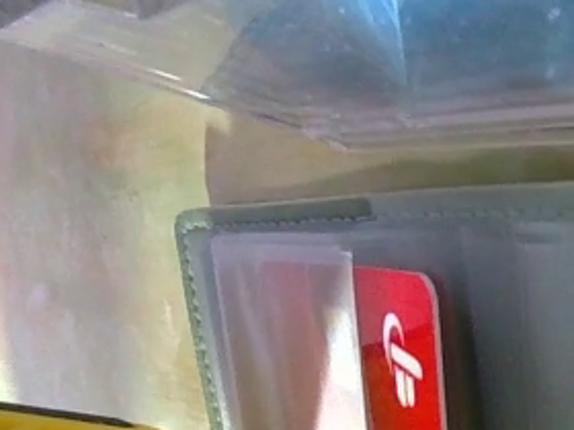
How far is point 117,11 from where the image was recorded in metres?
0.075

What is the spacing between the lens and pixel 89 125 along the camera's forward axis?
210mm

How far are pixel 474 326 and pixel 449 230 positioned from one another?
1.3 centimetres

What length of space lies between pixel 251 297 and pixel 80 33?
6.2cm

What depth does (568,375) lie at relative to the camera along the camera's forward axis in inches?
3.36

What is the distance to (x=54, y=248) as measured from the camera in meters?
0.258

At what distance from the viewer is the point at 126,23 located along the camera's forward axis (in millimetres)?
79

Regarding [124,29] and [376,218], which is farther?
[376,218]

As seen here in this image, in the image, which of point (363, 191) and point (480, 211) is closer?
point (480, 211)

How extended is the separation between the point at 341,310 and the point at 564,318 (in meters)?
0.035

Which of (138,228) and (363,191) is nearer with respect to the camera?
(363,191)

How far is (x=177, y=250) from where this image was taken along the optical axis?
0.585 feet

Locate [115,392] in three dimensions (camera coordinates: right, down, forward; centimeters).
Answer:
(-4.8, 5.1, 23.5)

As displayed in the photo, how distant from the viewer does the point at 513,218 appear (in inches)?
3.62

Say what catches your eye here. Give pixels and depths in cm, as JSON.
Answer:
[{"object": "red credit card", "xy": [402, 426], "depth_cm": 9.7}]

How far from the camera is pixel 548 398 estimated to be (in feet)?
0.290

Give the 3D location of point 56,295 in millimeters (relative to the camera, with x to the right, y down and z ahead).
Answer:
(-71, 26, 267)

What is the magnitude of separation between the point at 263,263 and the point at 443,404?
1.98 inches
